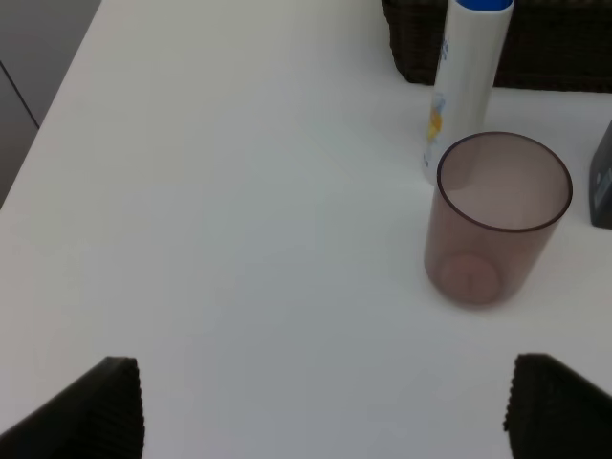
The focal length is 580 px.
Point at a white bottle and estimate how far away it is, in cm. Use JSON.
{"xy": [464, 85], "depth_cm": 38.4}
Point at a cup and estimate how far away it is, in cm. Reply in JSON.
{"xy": [497, 219], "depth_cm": 37.7}
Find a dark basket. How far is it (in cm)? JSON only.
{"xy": [564, 47], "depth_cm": 45.7}
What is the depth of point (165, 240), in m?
0.425
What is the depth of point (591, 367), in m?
0.351
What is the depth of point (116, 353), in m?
0.375
